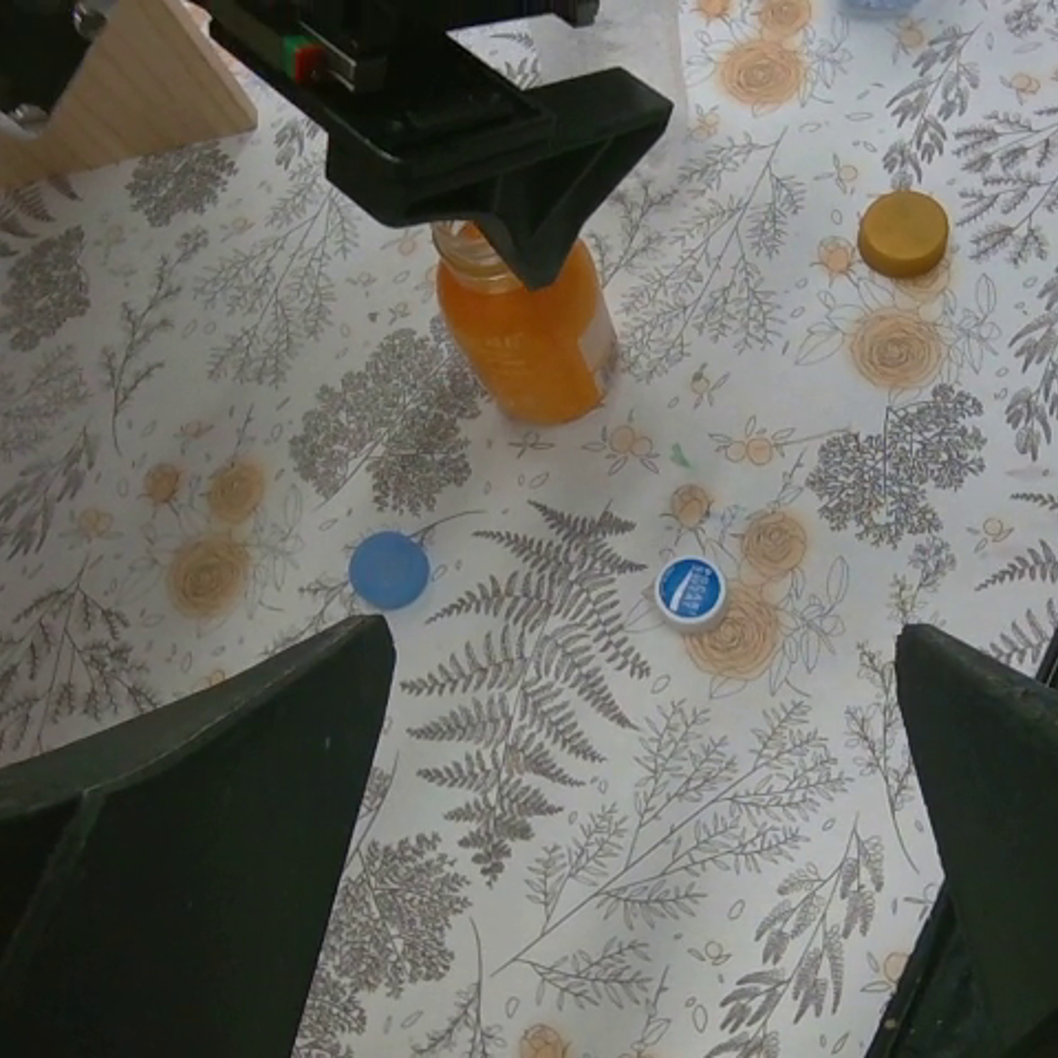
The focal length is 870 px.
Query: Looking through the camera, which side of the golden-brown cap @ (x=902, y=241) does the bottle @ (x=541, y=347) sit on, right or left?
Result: Left
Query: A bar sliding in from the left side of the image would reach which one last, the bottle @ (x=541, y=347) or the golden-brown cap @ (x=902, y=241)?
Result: The golden-brown cap
